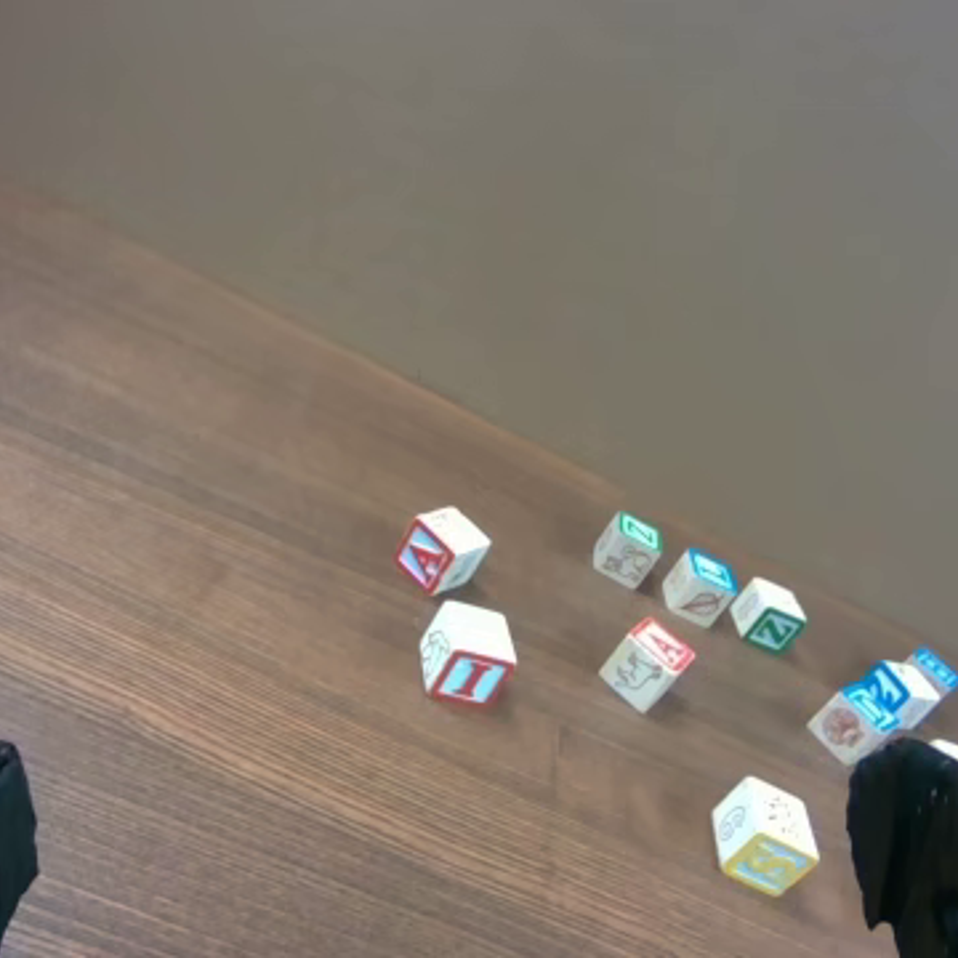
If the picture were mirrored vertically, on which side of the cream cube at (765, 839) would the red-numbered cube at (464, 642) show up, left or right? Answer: left
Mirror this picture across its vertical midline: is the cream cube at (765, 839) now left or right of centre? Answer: left
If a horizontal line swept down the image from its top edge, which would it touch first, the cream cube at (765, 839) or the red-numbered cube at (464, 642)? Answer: the red-numbered cube
